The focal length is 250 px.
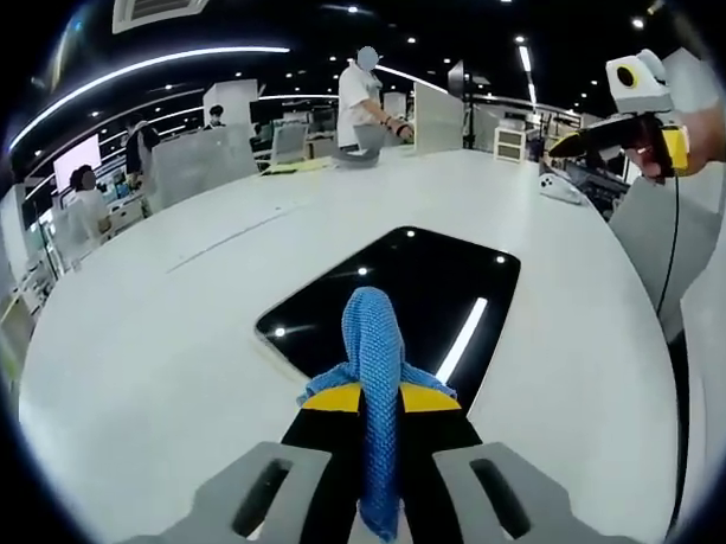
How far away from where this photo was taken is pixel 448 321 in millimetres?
171

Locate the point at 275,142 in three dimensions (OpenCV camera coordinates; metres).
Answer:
(-0.904, -1.311, 2.200)

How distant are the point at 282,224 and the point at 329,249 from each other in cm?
12.7

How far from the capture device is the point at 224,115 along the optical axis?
405.8cm

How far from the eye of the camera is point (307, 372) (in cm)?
14.2

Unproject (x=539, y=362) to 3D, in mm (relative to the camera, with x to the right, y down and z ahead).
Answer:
(121, 62, 133)

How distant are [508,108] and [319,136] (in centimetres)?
452.3

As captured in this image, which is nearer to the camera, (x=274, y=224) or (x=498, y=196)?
(x=274, y=224)

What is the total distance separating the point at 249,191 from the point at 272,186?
71 millimetres

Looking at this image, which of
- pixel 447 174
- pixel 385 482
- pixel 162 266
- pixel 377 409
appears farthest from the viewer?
pixel 447 174

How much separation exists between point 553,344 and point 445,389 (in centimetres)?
10.3

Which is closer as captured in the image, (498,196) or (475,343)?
(475,343)

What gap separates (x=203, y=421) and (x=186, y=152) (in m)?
1.056

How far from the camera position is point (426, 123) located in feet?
3.470

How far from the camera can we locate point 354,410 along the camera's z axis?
80mm

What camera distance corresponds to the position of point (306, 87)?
186.97 inches

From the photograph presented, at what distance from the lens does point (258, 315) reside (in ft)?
0.636

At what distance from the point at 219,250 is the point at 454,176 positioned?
2.013 ft

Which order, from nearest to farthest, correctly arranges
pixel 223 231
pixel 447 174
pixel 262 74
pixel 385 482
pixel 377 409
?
pixel 385 482
pixel 377 409
pixel 223 231
pixel 447 174
pixel 262 74

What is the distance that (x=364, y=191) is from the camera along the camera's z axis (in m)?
0.496

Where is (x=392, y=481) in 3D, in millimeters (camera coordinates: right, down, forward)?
(9, 75, 66)

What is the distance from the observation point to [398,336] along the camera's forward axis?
0.125 meters
